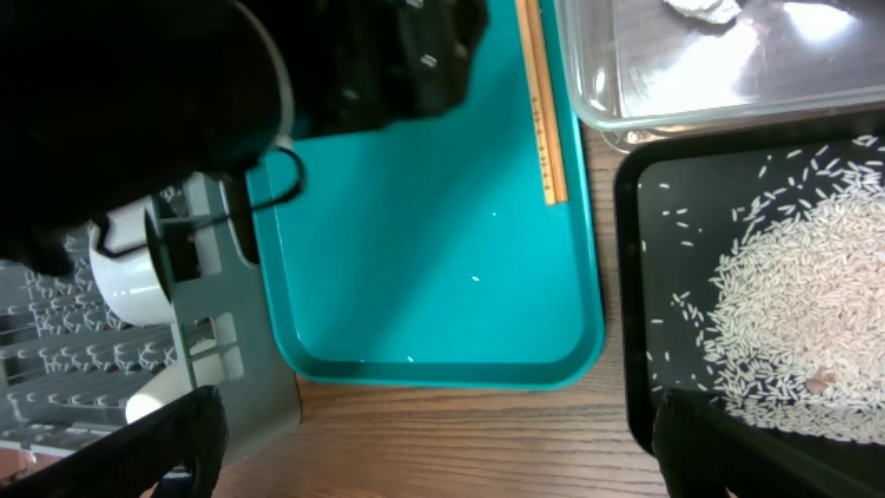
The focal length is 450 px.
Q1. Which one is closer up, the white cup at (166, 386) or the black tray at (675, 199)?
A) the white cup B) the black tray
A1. B

